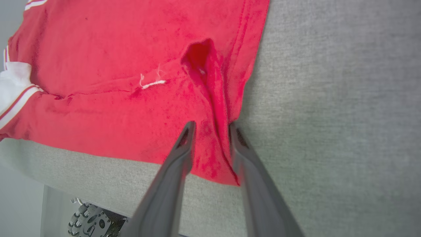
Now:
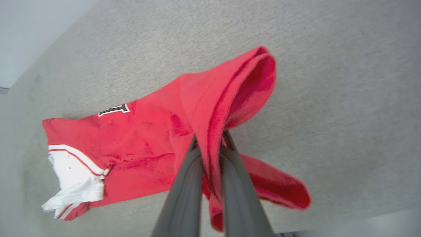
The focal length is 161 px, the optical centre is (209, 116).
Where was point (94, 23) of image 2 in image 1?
out of view
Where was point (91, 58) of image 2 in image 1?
out of view
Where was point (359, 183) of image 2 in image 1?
out of view
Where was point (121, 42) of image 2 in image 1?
out of view
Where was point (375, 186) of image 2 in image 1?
out of view
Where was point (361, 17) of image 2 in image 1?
out of view
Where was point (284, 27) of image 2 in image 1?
out of view
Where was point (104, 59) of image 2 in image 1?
out of view
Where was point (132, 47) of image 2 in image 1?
out of view
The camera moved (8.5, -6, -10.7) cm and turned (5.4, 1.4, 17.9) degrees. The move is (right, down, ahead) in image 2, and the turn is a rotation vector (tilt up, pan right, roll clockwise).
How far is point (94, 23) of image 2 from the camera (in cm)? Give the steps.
Match in image 1: out of view, so can't triangulate
Estimated depth ≈ 33.1 cm
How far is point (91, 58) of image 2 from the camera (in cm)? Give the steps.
Match in image 1: out of view, so can't triangulate
Estimated depth ≈ 30.7 cm
